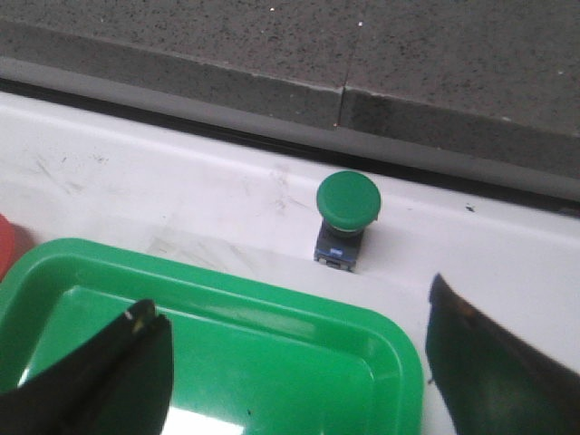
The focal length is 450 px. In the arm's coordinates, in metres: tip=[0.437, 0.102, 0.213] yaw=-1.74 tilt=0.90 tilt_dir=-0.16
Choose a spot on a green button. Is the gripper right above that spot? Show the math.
Green button: pixel (348, 215)
Spot straight below the gripper: (301, 414)
Gap right in the image: about 0.029 m
Gap up in the image: about 0.095 m
Image right, in the arm's axes = (cos(yaw), sin(yaw)) = (cos(-1.74), sin(-1.74)) = (-0.168, -0.986)
Image up, in the arm's axes = (-sin(yaw), cos(yaw)) = (0.986, -0.168)
Move = gap right * image right + gap up * image up = 0.029 * (-0.168, -0.986) + 0.095 * (0.986, -0.168) = (0.089, -0.045) m
Target = tip + move = (0.437, 0.102) + (0.089, -0.045) = (0.526, 0.057) m
Length of the move = sqrt(0.089^2 + (-0.045)^2) = 0.100 m
Lined up (within 0.02 m)? 0.100 >= 0.02, so no
